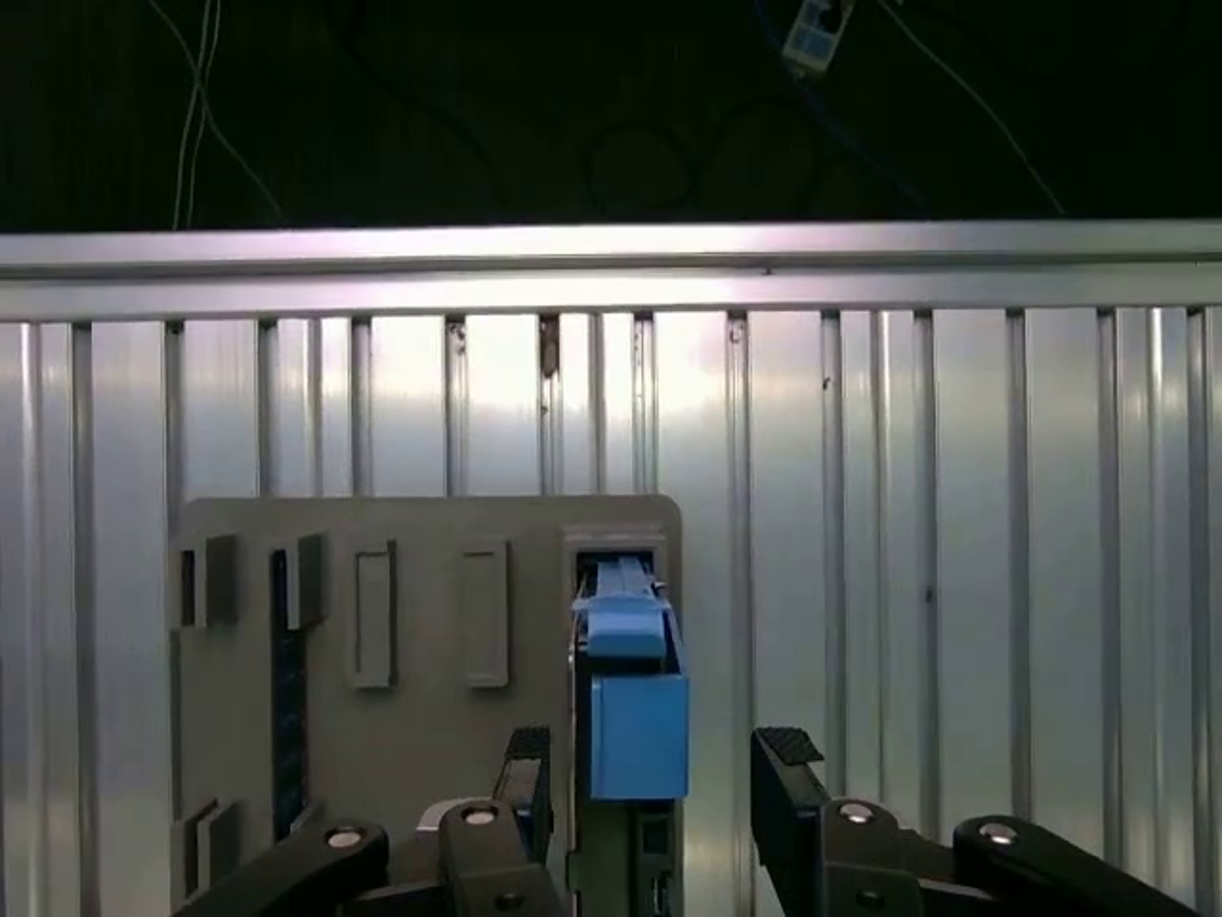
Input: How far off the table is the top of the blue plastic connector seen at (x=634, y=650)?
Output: Its top is 167 mm up.
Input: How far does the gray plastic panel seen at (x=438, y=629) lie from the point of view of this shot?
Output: It's roughly 311 mm from the lens.
